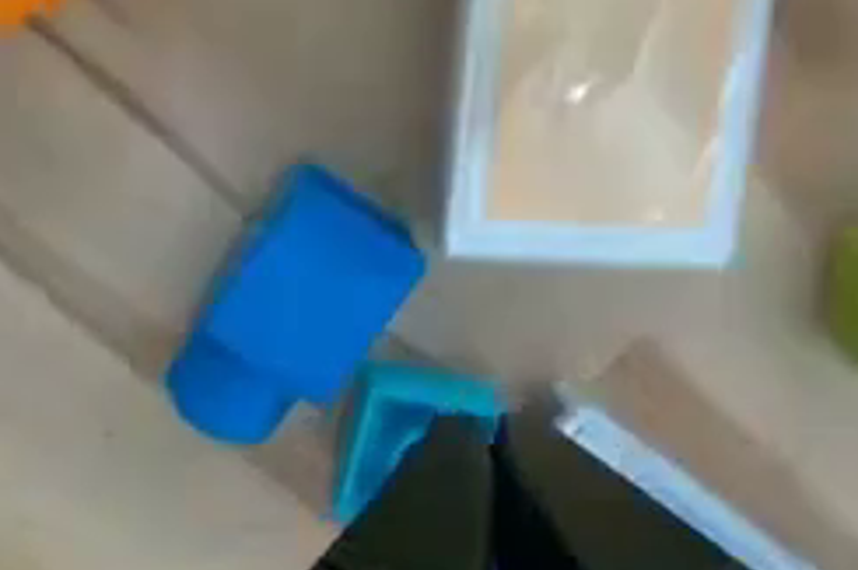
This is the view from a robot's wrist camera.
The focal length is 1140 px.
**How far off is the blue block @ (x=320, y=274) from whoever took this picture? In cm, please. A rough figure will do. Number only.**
23

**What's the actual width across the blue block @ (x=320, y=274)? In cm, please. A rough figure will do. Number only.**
3

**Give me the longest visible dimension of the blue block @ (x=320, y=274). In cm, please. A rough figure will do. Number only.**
6

